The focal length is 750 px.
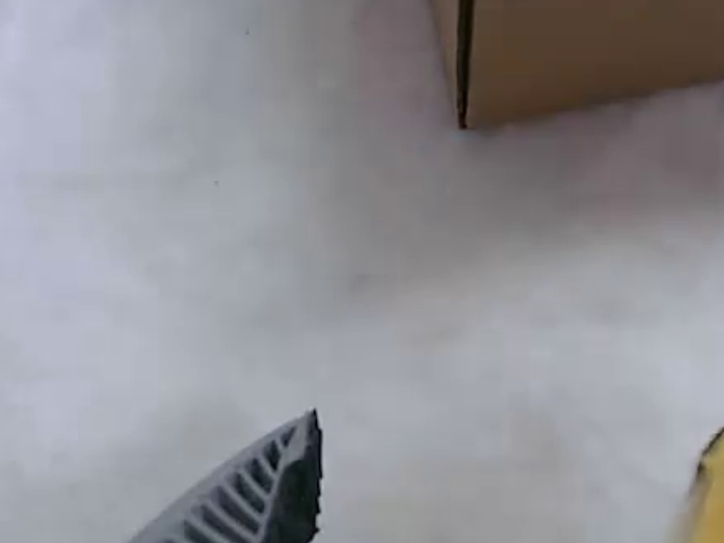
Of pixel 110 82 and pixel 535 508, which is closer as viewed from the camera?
pixel 535 508

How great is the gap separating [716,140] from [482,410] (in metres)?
0.076

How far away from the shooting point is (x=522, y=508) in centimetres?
14.1

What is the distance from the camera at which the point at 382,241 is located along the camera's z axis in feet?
0.525

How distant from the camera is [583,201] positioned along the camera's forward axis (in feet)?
0.519

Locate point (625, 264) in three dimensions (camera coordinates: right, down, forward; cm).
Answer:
(5.4, -0.1, 15.3)

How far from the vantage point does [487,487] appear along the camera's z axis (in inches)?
5.62

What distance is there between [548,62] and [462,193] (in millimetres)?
32

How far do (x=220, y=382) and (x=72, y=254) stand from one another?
4.5 centimetres

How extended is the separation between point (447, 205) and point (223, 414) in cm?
6.4

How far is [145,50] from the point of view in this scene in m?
0.181

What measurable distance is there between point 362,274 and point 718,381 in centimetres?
7.3

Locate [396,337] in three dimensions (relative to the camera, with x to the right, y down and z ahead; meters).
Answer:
(0.007, 0.014, 0.153)

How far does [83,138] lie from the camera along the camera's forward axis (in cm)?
17.6

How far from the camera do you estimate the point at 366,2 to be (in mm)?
179

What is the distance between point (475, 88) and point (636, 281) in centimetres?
5.1

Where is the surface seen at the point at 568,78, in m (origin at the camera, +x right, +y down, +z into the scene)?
(0.042, -0.039, 0.152)

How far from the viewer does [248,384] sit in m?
0.154

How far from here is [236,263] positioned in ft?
0.532
